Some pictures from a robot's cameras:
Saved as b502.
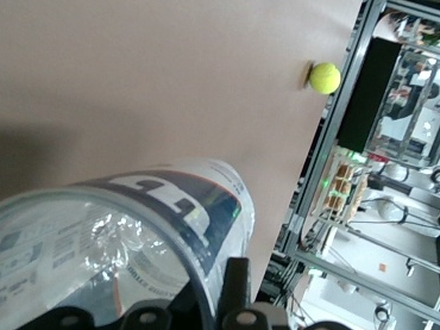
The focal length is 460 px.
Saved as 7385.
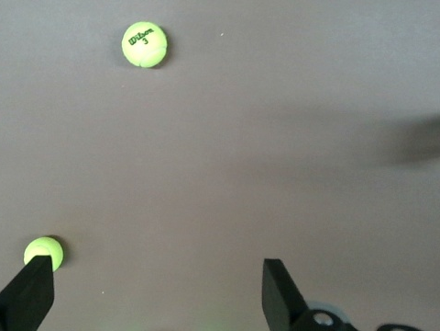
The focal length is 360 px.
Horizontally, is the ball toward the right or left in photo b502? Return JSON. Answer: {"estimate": "right"}
